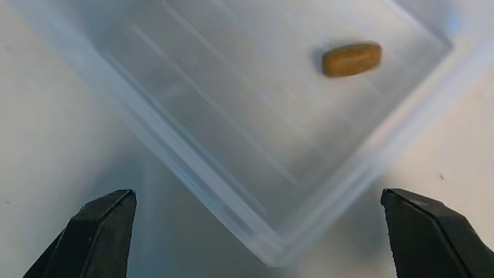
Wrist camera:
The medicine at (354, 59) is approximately 1 centimeter in width.
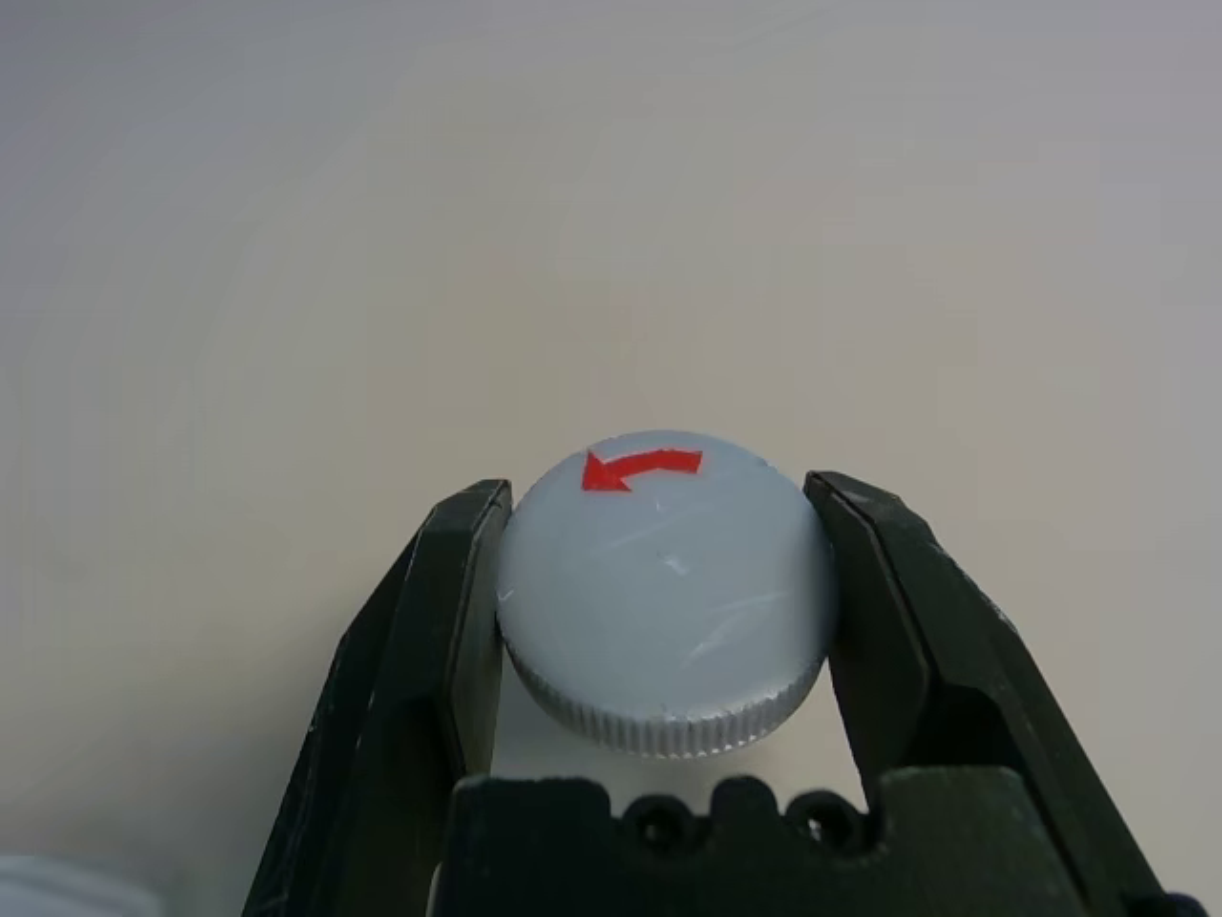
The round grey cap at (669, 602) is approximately 5 centimeters in width.
